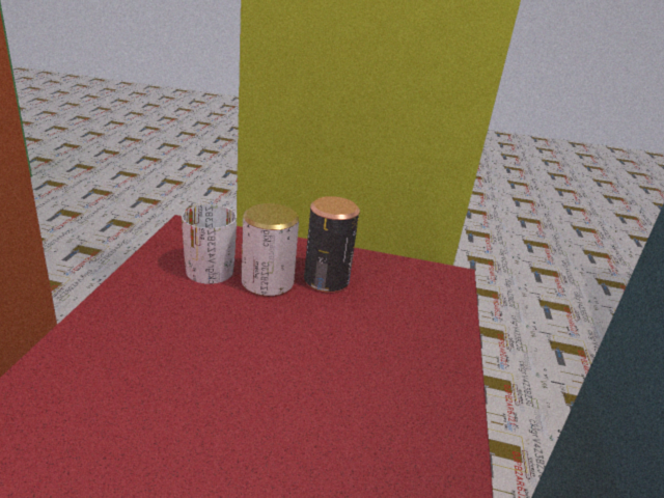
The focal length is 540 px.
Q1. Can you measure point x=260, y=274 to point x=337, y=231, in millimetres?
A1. 117

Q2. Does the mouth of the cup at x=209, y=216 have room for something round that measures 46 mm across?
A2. Yes

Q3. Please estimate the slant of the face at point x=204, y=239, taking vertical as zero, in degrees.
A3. 1

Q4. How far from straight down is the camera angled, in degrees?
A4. 61

